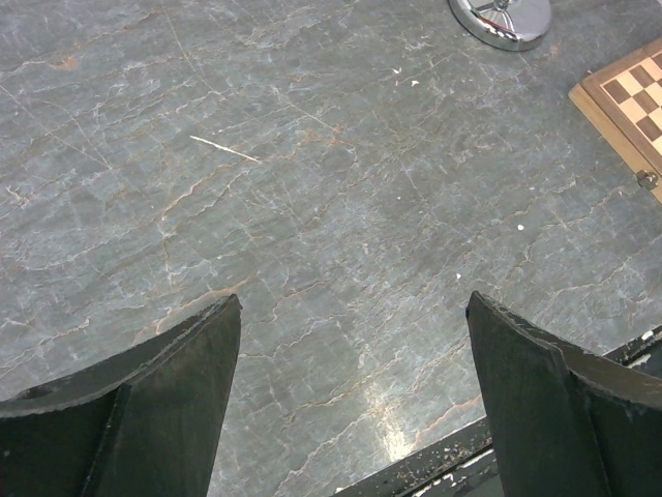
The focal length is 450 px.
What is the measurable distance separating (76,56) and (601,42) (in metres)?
0.657

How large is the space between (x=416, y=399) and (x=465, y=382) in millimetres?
50

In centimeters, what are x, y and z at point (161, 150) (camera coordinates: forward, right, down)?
(41.7, -15.3, -8.9)

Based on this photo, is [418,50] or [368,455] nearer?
[368,455]

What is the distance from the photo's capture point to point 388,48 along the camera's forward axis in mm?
520

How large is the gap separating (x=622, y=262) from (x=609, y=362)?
1.536 ft

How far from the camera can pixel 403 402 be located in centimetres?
37.3

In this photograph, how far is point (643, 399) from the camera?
0.064m

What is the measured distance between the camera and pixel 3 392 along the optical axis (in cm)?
32.6

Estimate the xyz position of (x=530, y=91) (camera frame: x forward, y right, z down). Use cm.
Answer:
(54.2, 24.8, -19.6)

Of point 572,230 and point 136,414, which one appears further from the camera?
point 572,230

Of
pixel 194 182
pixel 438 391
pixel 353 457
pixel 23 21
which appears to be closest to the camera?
pixel 353 457

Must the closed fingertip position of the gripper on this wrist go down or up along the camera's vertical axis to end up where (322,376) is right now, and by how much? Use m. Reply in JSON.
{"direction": "down", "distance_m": 0.086}

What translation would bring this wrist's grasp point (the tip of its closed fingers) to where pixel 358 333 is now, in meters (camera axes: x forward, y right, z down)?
(0.239, 0.016, 0.055)

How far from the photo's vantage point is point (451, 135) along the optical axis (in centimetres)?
49.1

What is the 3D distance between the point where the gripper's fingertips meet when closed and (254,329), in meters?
0.239

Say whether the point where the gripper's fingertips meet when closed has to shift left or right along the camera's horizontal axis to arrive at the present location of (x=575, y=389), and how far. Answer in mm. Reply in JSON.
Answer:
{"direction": "right", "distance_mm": 35}

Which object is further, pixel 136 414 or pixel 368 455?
pixel 368 455

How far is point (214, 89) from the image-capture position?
0.453 metres

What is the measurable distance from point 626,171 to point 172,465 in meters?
0.600

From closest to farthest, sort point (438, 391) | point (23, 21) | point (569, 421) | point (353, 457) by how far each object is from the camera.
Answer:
point (569, 421) → point (353, 457) → point (438, 391) → point (23, 21)

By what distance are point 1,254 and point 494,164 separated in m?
0.464

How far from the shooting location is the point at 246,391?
354mm

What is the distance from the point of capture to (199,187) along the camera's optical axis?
41.1 centimetres

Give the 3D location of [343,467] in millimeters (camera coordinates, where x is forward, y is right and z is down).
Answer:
(346, 10, 170)

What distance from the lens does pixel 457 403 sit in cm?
38.1

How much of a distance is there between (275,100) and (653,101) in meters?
0.479
